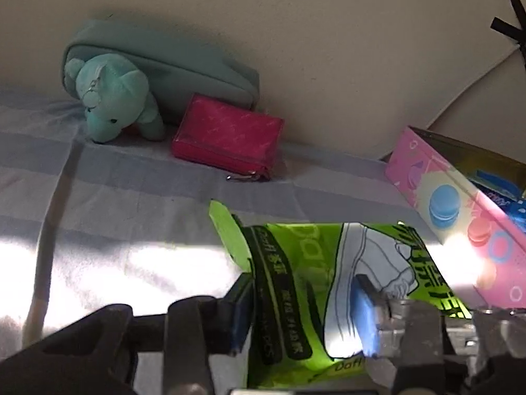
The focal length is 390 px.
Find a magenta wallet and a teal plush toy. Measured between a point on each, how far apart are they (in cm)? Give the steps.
Magenta wallet: at (230, 136), depth ≈ 34.8 cm
Teal plush toy: at (115, 97), depth ≈ 27.9 cm
Gap across the image ≈ 8.7 cm
Depth gap = 34.8 - 27.9 = 6.9 cm
Straight-line distance = sqrt(gap across the image^2 + depth gap^2) = sqrt(8.7^2 + 6.9^2) = 11.1 cm
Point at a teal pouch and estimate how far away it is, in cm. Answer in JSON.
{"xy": [168, 60], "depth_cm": 33.5}
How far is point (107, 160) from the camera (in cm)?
29.0
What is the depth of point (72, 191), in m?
0.241
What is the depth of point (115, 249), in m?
0.213
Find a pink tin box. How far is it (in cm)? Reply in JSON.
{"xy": [511, 238], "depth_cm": 27.9}
